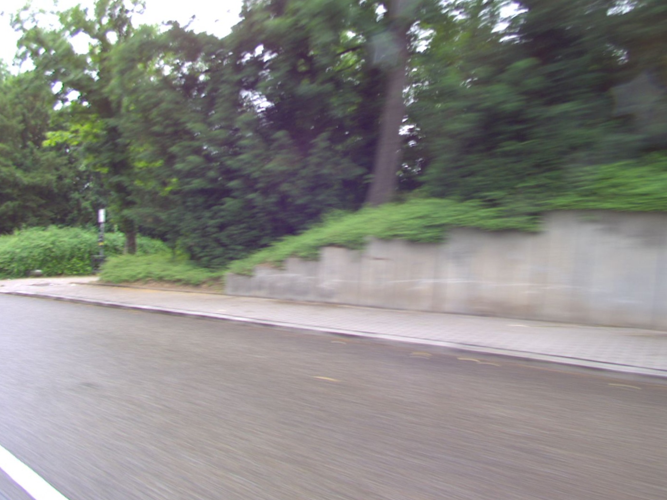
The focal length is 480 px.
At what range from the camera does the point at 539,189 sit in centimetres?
746

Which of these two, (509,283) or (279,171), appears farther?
(279,171)

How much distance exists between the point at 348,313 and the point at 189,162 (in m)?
6.37

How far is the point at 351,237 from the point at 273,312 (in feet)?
7.00

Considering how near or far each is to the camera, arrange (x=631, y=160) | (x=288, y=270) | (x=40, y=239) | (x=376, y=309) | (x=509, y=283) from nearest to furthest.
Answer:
(x=631, y=160)
(x=509, y=283)
(x=376, y=309)
(x=288, y=270)
(x=40, y=239)

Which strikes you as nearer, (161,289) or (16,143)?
(161,289)

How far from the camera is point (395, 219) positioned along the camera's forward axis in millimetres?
9152

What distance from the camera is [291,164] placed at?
11163 mm

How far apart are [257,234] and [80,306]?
15.2ft

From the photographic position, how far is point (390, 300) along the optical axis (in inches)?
355

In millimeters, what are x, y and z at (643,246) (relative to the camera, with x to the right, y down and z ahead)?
(4180, -50, 6648)

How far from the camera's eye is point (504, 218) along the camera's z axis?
7.69 metres

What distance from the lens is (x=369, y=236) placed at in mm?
9231

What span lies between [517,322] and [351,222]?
388 cm

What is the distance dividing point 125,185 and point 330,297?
28.2 ft

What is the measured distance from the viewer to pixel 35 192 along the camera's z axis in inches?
966

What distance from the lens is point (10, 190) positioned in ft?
78.5

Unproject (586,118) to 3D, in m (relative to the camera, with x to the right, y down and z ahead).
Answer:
(3.79, -1.92, 7.28)

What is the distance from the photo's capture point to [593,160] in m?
7.08

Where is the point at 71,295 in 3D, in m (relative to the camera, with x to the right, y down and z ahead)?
(-7.23, 1.23, 12.87)

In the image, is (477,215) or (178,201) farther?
(178,201)

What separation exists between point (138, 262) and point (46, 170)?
42.3ft

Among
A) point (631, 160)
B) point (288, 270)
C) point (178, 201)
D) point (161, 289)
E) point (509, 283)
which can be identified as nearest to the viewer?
point (631, 160)
